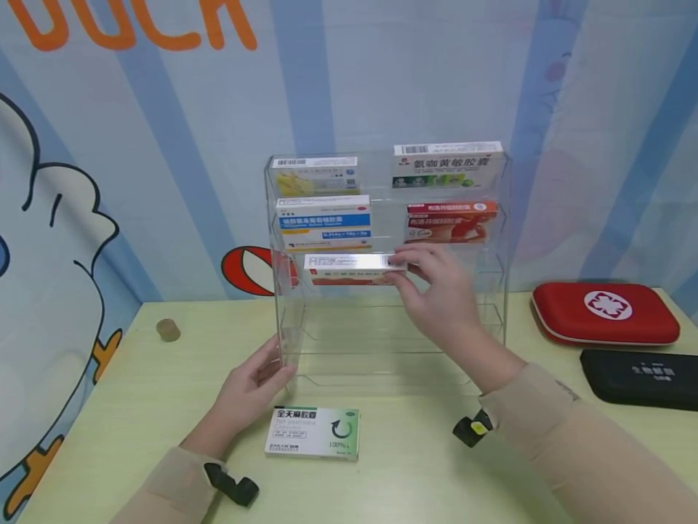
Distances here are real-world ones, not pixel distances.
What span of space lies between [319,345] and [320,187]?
0.300m

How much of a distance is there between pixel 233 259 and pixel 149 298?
0.210 metres

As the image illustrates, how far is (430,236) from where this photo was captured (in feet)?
1.697

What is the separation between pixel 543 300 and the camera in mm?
654

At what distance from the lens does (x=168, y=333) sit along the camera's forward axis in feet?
2.155

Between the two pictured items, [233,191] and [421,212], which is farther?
[233,191]

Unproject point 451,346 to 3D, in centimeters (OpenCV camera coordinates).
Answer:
(11.3, 10.3, 41.7)

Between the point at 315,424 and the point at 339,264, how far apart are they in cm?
25.4

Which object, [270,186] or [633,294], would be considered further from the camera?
[633,294]

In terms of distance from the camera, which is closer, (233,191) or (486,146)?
(486,146)

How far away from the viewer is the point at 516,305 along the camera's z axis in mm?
680

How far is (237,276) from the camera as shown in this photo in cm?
69.1

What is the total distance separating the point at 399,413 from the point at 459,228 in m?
0.303

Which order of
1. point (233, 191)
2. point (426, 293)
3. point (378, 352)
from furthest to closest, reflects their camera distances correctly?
1. point (378, 352)
2. point (233, 191)
3. point (426, 293)

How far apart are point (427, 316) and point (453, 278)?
56mm

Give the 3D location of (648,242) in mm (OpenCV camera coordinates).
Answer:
(502, -36, 636)

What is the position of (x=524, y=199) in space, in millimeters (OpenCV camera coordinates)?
(269, -105, 580)

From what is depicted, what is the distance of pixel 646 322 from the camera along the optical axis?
607 mm

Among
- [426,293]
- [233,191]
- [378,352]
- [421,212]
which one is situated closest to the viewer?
[426,293]

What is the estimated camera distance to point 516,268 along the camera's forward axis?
25.99 inches

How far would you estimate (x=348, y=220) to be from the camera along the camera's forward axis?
496mm

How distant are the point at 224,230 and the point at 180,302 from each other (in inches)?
8.80

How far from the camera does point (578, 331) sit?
615mm
